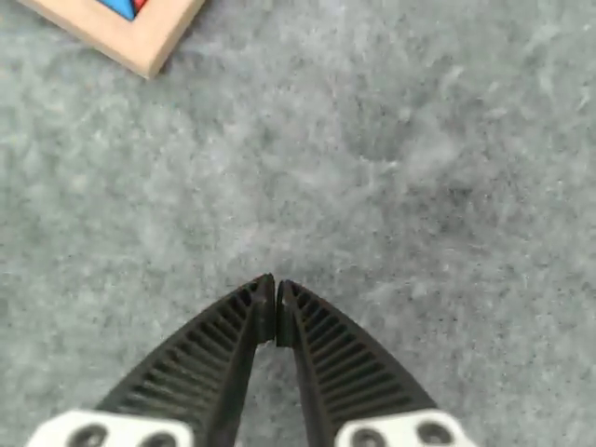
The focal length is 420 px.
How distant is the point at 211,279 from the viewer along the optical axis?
128mm

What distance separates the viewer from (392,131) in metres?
0.14

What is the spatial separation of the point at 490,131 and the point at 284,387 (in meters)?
0.11

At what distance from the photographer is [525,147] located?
153 mm

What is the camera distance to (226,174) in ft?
0.43

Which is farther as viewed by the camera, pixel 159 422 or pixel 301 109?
pixel 301 109

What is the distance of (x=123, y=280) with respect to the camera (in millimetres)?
124

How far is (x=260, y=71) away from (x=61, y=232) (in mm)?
77

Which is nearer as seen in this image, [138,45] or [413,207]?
[138,45]

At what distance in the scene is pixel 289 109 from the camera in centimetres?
13.6

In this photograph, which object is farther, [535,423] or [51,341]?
[535,423]

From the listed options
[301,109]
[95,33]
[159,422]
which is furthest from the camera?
[301,109]

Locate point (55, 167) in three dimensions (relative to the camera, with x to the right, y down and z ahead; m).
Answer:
(-0.073, -0.016, 0.122)

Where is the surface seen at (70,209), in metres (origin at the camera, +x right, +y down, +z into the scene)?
(-0.068, -0.004, 0.122)

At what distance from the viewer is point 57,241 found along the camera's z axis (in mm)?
121

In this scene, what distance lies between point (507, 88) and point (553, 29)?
0.03 metres

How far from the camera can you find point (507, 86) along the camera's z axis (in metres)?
0.15

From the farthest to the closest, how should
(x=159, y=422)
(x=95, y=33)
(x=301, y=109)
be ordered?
(x=301, y=109) > (x=95, y=33) > (x=159, y=422)

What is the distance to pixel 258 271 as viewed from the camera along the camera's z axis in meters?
0.13

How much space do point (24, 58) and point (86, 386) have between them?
9.7 cm

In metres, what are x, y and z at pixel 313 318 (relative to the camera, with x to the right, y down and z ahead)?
(0.002, 0.024, 0.109)

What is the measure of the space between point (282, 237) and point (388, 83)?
0.210 feet
